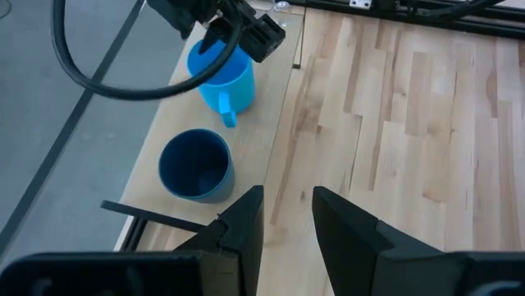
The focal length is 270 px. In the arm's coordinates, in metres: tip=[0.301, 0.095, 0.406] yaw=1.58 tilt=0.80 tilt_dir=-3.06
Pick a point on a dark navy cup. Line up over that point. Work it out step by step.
Dark navy cup: at (195, 167)
Going straight down, the gripper lands at: (288, 260)
Offset right in the image ≈ -0.121 m
Offset up in the image ≈ 0.106 m
Image right, in the arm's axes = (cos(yaw), sin(yaw)) = (cos(1.58), sin(1.58)) = (-0.009, 1.000)
Image up, in the arm's axes = (-sin(yaw), cos(yaw)) = (-1.000, -0.009)
Move = offset right × image right + offset up × image up = -0.121 × (-0.009, 1.000) + 0.106 × (-1.000, -0.009) = (-0.105, -0.122) m
Goal = tip + move = (0.301, 0.095) + (-0.105, -0.122) = (0.196, -0.027) m
Distance to move = √((-0.105)² + (-0.122)²) = 0.161 m
Lined up to begin with (within 0.02 m)? 0.161 ≥ 0.02, so no
